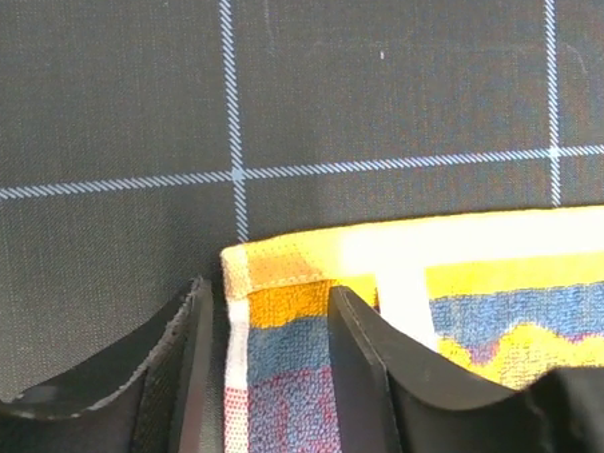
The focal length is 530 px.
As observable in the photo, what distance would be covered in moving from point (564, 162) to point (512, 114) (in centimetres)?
2.5

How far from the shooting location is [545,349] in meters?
0.175

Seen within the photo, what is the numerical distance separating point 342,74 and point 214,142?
0.143 ft

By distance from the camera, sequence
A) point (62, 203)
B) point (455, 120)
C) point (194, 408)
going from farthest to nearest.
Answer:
point (455, 120), point (62, 203), point (194, 408)

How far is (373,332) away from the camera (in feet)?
0.336

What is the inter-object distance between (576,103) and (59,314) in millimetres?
174

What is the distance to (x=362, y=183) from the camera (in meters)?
0.161

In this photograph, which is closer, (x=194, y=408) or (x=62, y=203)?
(x=194, y=408)

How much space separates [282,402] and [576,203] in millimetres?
116

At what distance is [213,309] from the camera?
153 mm

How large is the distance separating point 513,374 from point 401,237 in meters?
0.060

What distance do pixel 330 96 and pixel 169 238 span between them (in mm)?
63

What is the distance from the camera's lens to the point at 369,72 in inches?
6.27

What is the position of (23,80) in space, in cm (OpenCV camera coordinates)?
(-7.6, -4.0, 13.9)

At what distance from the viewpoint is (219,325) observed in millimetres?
154

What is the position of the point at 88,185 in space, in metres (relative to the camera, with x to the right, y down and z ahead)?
(-0.060, -0.012, 0.144)

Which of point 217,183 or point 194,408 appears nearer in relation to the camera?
point 194,408

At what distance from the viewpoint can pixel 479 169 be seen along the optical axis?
0.169 m

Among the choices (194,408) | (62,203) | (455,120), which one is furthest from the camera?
(455,120)

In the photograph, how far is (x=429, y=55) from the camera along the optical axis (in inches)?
6.41

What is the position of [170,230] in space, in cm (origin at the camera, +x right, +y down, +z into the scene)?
(-3.8, 0.1, 14.9)

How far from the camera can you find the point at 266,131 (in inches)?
6.05

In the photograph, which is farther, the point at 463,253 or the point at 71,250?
the point at 463,253
